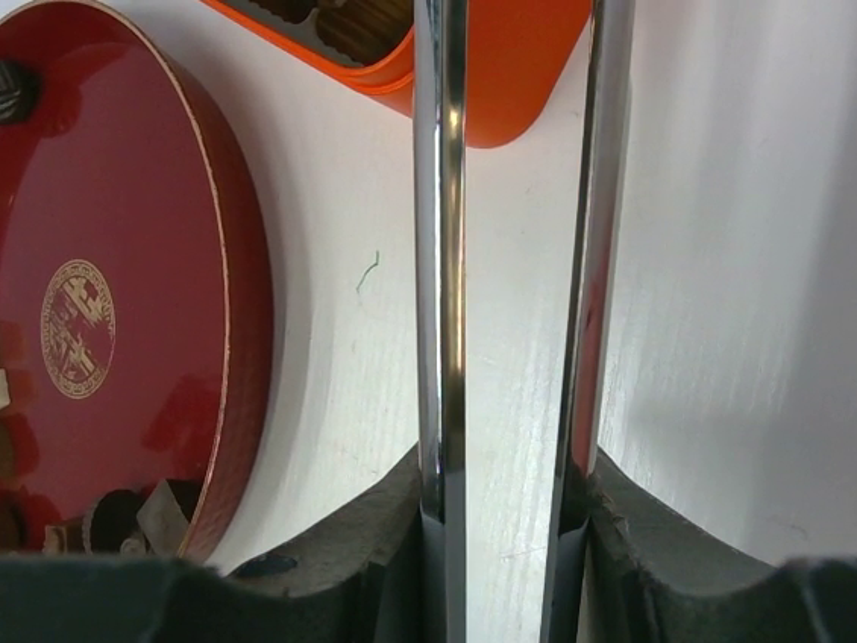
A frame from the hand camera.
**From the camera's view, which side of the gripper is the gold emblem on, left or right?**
left

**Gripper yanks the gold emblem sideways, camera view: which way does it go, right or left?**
right

